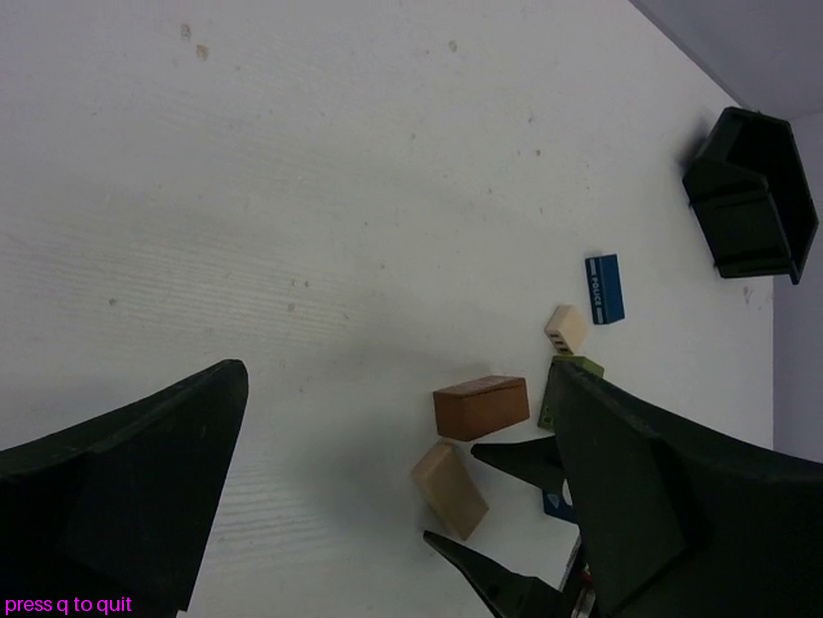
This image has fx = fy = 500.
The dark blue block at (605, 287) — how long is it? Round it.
2 inches

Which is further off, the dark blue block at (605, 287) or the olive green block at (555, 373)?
the dark blue block

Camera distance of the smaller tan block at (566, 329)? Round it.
16 inches

